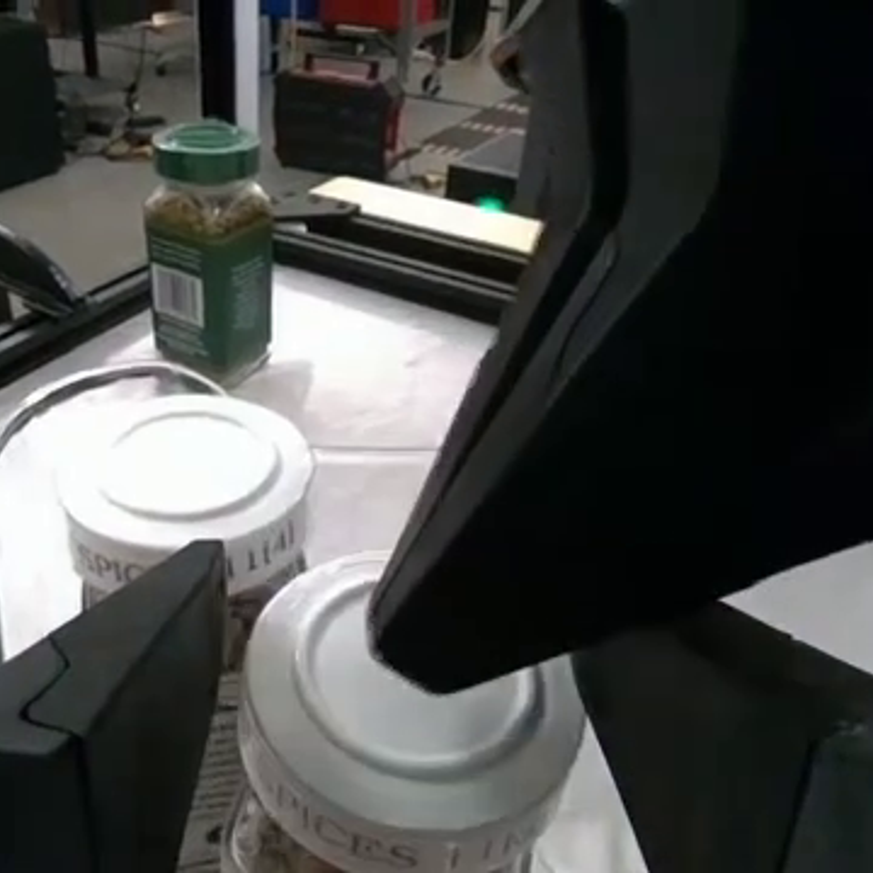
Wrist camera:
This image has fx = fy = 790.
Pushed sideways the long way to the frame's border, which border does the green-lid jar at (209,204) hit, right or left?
right
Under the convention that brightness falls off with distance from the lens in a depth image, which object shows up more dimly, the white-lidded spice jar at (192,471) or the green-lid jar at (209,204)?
the green-lid jar
